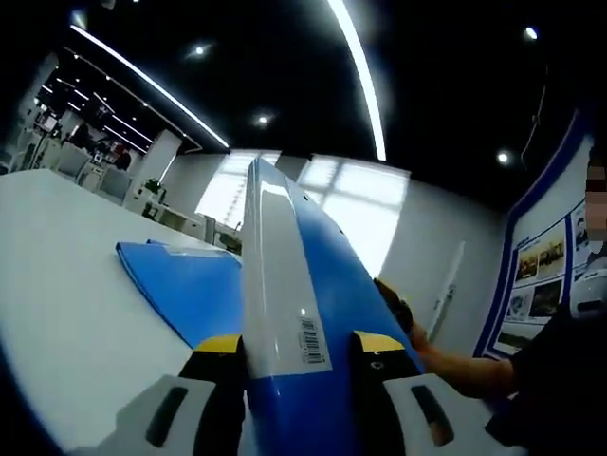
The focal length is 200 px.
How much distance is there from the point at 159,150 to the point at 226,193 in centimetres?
274.4

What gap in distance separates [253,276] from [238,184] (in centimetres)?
421.7

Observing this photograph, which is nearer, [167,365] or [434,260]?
[167,365]

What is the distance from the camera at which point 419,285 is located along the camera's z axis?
79.83 inches

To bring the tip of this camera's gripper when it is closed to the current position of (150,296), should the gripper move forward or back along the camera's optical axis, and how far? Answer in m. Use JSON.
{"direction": "forward", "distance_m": 0.067}

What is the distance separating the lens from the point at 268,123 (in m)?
3.245

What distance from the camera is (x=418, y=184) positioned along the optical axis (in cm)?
240.0

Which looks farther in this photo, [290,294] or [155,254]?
[155,254]

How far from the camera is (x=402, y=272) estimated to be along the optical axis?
217.6 centimetres

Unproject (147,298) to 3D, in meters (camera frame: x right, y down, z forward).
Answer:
(-0.193, 0.072, 0.188)

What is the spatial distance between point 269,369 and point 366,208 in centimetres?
277.2

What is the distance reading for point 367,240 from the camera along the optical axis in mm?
2502

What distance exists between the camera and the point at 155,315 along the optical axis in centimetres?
17.0

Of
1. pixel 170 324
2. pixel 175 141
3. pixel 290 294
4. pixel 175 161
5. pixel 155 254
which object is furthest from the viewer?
pixel 175 161

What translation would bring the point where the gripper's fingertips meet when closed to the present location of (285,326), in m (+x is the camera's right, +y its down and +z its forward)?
(-0.005, -0.010, -0.036)

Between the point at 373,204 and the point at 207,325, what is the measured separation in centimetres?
271.2

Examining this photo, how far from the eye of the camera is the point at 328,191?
9.807 ft

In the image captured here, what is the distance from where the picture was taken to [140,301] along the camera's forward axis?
0.572ft

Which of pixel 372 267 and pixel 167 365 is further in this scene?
pixel 372 267

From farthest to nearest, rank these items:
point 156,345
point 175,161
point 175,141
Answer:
point 175,161 > point 175,141 > point 156,345

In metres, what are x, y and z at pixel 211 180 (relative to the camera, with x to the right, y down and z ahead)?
(-2.207, -1.501, 4.427)

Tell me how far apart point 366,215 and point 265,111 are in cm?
248.2

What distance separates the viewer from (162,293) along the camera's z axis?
0.712 ft

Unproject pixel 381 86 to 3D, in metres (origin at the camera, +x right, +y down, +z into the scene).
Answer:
(0.903, -1.735, 1.624)

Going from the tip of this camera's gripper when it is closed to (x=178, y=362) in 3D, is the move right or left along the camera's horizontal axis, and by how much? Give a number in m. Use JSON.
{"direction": "left", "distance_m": 0.105}

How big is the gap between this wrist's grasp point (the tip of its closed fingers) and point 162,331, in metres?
0.150

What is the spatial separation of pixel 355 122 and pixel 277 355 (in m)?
3.071
